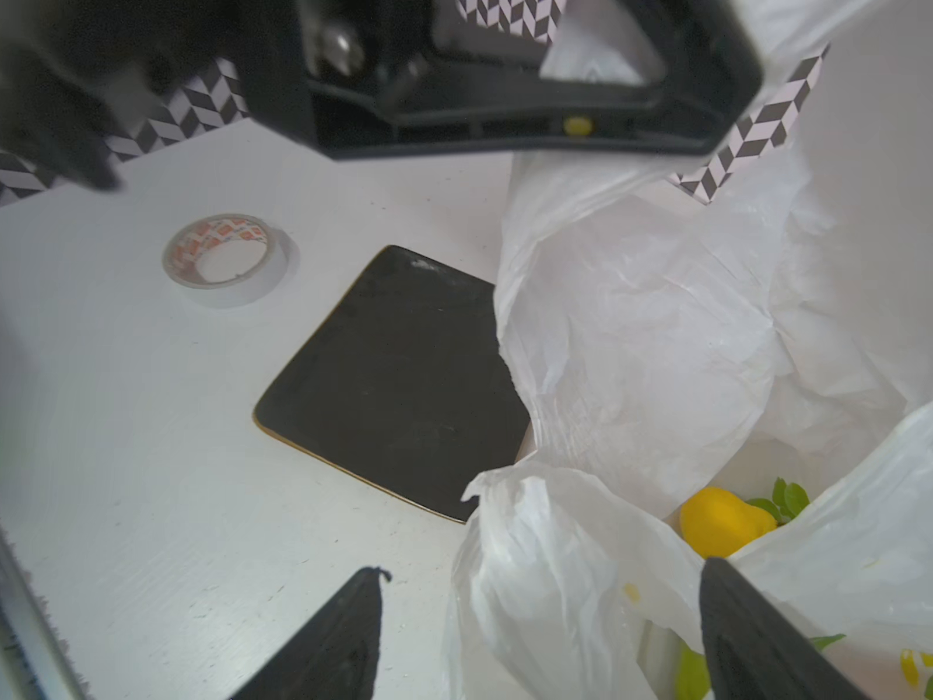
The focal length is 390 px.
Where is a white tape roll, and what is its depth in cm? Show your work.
Location: (225, 256)
Endpoints: (191, 297), (262, 221)
Span in the image = √((262 - 191)² + (297 - 221)²) = 104 px
Real span ≈ 9.4 cm
Depth = focal length · real span / span in the image = 390 · 9.4 / 104 = 35.2 cm
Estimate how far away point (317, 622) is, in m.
0.072
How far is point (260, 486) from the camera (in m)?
0.291
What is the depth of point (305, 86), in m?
0.066
